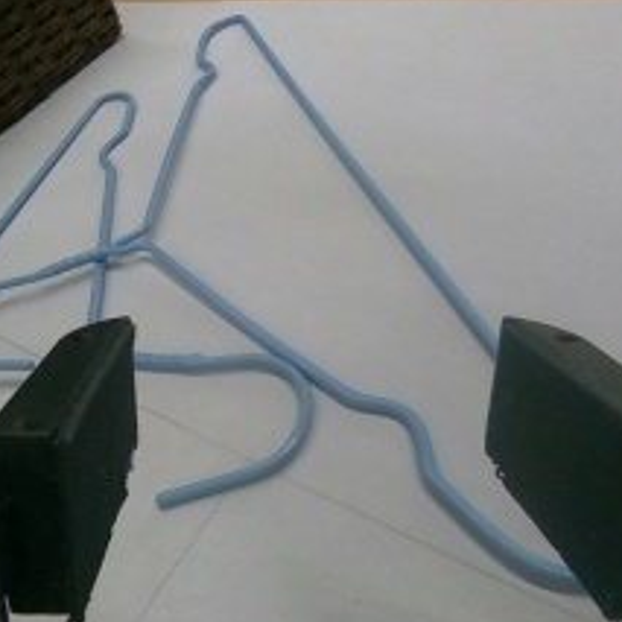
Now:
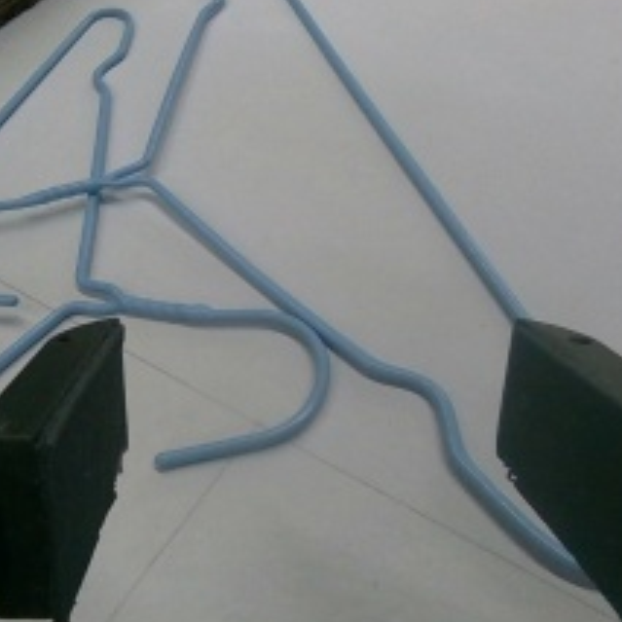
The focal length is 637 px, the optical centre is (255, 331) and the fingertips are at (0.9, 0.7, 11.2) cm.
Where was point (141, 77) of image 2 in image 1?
[142, 151]
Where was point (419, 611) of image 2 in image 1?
out of view
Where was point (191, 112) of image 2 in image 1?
[186, 178]
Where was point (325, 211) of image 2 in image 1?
[308, 257]
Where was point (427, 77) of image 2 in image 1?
[400, 122]
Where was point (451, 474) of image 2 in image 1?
[426, 492]
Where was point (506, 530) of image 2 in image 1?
[480, 542]
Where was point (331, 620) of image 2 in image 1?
out of view
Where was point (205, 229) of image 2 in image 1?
[198, 284]
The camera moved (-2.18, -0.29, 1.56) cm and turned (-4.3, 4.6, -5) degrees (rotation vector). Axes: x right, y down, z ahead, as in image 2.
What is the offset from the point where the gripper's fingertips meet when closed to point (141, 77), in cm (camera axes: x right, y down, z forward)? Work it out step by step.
Same point in image 1: (142, 151)
Lens distortion: small
With the camera's turn undone = (142, 151) rotated by (4.3, -4.6, 5) degrees = (104, 83)
Shift in x = 104 - 141 = -37 px
Pixels from centre = 104 - 255 = -151 px
Depth = (focal length * move right - pixels from centre * move ahead) / shift = (637 * (-2.18) - (-151) * 1.56) / (-37) = (-1388.66 - (-235.56)) / (-37) = -1153.1 / (-37) = 31.2 cm
Right of the camera = (x - centre x) * depth / focal length = (141 - 255) * 31.2 / 637 = -5.6 cm
Down from the camera = (y - centre y) * depth / focal length = (77 - 331) * 31.2 / 637 = -12.4 cm
From the fingertips = (right, down, depth) - fingertips = (-5.6, -12.4, 31.2) - (0.9, 0.7, 11.2) = (-6.5, -13.1, 20.0) cm
Is that point where the fingertips would close? no
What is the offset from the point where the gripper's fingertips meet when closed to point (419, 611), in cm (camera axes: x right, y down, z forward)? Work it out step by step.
Same point in image 1: out of view, so can't triangulate
Estimated depth ≈ 14.9 cm
Right of the camera = (x - centre x) * depth / focal length = (419 - 255) * 14.9 / 637 = 3.8 cm
Down from the camera = (y - centre y) * depth / focal length = (611 - 331) * 14.9 / 637 = 6.5 cm
From the fingertips = (right, down, depth) - fingertips = (3.8, 6.5, 14.9) - (0.9, 0.7, 11.2) = (2.9, 5.8, 3.7) cm
Is that point where the fingertips would close? no
